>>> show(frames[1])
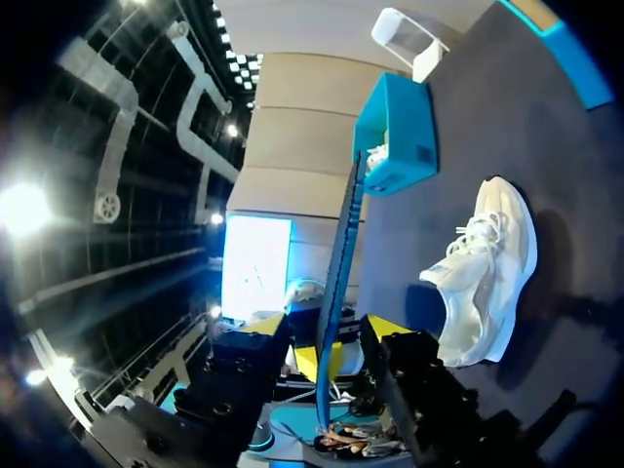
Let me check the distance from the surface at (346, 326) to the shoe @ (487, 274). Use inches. 8 inches
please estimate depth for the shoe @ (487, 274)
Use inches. 7 inches
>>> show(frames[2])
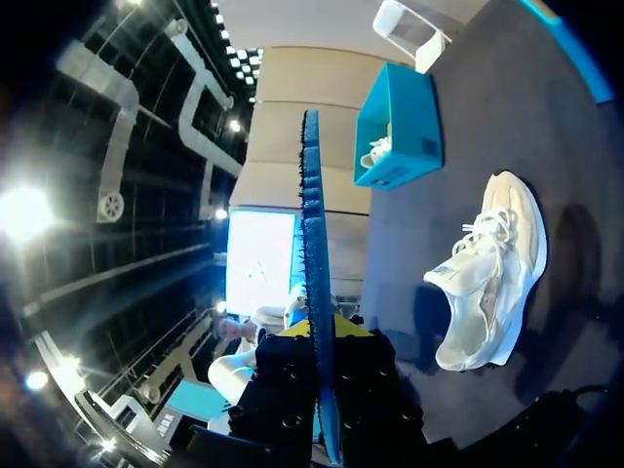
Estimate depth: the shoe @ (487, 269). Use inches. 7 inches
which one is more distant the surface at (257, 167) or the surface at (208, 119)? The surface at (208, 119)
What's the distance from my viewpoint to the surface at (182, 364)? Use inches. 157 inches
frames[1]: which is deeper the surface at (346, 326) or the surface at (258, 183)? The surface at (258, 183)
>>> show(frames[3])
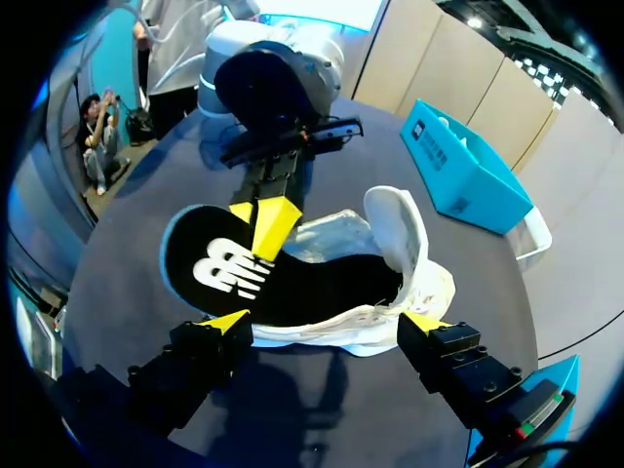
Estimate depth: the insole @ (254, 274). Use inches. 5 inches
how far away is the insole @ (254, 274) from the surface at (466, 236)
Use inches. 17 inches
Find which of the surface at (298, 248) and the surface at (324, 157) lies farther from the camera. The surface at (324, 157)
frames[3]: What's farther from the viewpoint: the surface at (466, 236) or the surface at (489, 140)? The surface at (489, 140)
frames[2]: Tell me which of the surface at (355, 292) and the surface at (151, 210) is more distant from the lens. The surface at (151, 210)
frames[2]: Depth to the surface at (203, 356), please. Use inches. 190 inches
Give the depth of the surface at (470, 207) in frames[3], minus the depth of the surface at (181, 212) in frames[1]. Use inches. -153 inches
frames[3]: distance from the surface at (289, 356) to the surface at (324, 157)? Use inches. 14 inches
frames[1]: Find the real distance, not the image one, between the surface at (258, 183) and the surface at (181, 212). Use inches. 141 inches
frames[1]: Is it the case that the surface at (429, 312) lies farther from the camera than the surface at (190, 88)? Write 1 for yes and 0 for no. 0
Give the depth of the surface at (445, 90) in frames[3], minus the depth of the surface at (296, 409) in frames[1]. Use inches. -20 inches
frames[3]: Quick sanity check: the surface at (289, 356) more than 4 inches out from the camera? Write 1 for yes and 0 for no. 1
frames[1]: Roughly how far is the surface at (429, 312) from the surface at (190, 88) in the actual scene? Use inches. 229 inches
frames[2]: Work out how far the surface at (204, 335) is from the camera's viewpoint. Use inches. 201 inches
